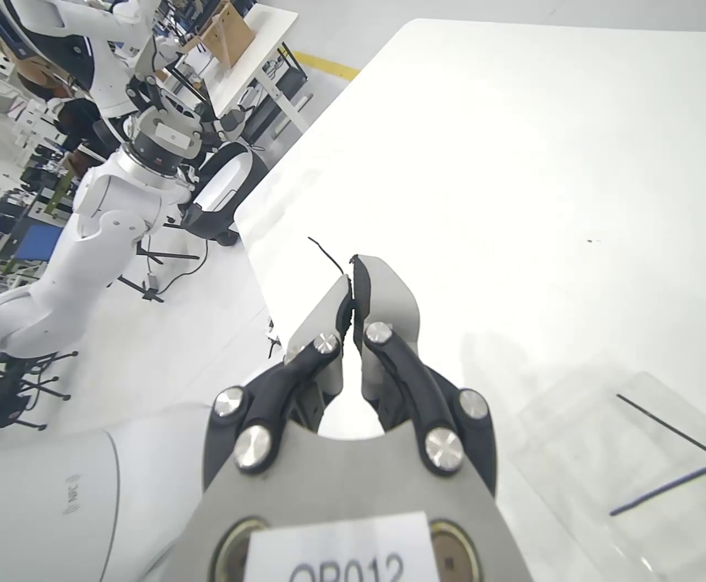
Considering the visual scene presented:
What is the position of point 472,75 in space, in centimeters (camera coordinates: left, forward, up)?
(-17.2, 37.5, 30.4)

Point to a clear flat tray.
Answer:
[596,420]

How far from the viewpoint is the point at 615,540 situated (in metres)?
0.169

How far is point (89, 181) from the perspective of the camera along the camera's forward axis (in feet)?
1.134

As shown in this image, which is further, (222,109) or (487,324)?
(222,109)

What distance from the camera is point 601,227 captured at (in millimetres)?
234

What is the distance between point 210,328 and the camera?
1.764 m

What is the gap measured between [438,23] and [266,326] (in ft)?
4.760

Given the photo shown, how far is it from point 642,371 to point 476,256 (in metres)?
0.158

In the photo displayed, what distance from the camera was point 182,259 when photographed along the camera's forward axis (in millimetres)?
2335

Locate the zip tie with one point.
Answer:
(325,252)

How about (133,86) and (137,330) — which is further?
(137,330)

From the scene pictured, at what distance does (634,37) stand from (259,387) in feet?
1.624

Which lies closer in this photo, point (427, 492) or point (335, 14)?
point (427, 492)

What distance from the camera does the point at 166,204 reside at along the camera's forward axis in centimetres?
41.2

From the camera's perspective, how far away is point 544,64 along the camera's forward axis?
0.320m

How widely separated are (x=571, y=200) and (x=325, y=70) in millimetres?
2461

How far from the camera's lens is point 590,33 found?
0.993 feet

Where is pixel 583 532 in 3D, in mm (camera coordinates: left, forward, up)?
(-163, 178, -186)
